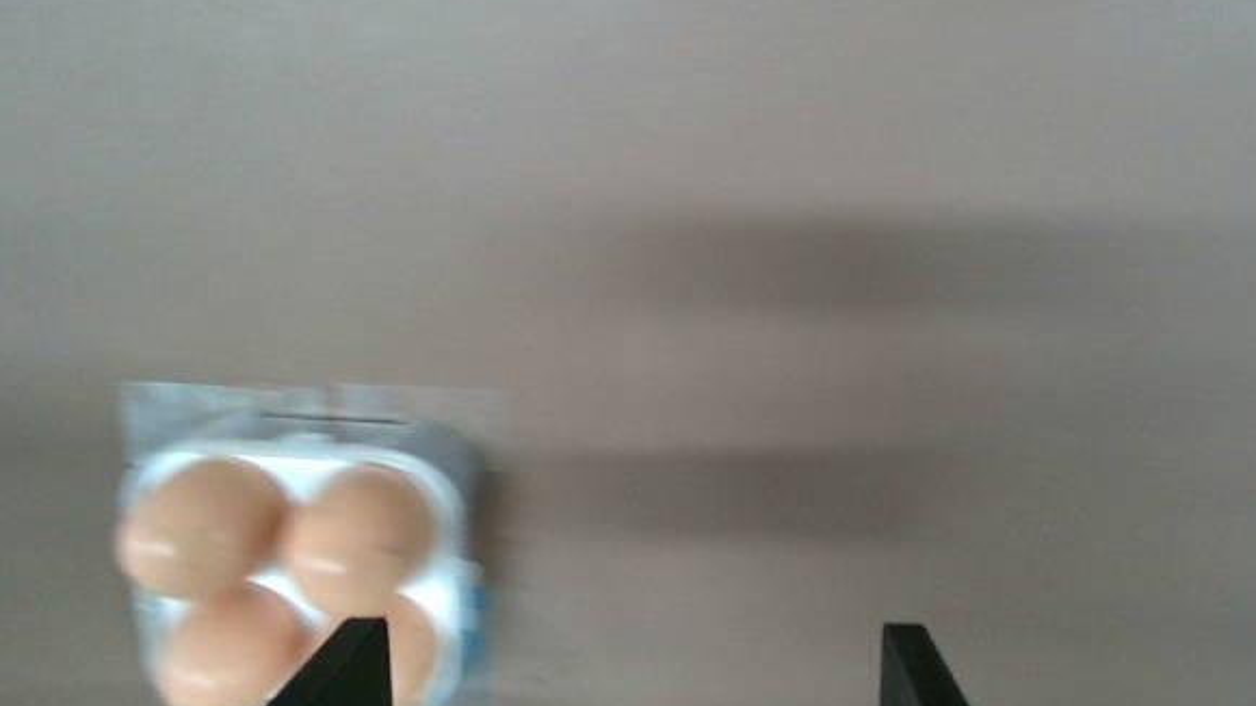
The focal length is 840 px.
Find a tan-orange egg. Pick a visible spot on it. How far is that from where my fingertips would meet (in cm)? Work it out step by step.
Where the fingertips would meet: pixel (643, 642), depth ≈ 16.4 cm
Tan-orange egg: pixel (208, 523), depth ≈ 24.7 cm
Ahead = object depth - fingertip depth = 24.7 - 16.4 = 8.3 cm
Right of the fingertips ≈ -13.5 cm
Down from the fingertips ≈ -0.4 cm
Total distance = sqrt(ahead^2 + right^2 + down^2) = sqrt(8.3^2 + (-13.5)^2 + (-0.4)^2) = 15.9 cm
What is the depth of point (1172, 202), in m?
0.27
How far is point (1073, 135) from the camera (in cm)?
26.8
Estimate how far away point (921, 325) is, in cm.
28.4
